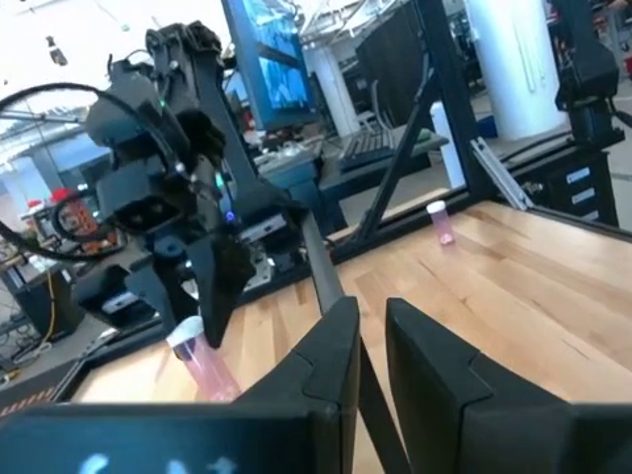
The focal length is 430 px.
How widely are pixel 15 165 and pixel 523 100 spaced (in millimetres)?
4816

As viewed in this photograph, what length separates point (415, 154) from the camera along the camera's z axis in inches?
41.36

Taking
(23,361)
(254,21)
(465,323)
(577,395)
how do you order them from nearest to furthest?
(577,395) < (465,323) < (254,21) < (23,361)

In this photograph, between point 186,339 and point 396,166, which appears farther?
point 396,166

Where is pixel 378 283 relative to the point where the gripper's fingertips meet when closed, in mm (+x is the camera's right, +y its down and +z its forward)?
(71, 43, 470)

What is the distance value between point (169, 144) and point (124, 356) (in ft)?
1.503

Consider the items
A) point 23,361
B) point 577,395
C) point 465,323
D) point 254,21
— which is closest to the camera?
point 577,395

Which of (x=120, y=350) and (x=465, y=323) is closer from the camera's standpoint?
(x=465, y=323)

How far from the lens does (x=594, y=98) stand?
2.283ft

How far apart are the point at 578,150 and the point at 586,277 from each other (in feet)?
1.335

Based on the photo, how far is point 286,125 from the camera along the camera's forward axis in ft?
3.857

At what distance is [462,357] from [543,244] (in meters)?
0.501

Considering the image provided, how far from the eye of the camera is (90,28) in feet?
13.380

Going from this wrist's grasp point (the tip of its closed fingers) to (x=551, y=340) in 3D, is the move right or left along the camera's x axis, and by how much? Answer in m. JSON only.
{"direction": "right", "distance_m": 0.183}

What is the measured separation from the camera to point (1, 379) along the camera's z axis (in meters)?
3.335

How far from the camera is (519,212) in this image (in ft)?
2.017

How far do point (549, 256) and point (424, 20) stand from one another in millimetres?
409

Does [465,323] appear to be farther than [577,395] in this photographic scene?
Yes

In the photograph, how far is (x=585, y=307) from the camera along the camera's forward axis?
1.211ft

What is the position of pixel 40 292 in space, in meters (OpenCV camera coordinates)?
(-2.299, 0.467, 3.624)

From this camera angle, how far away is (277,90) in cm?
115.9

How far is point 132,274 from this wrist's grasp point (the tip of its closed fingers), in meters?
0.281

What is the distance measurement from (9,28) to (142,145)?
4.712 metres

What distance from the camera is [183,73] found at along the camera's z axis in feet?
1.735

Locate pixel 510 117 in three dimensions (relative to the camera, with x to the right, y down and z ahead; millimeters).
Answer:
(1781, -1093, 3826)

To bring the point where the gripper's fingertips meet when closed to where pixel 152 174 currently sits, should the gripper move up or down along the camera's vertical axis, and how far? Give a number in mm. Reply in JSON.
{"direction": "up", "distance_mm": 67}

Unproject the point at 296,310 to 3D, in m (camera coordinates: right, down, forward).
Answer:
(-0.026, 0.104, 0.608)
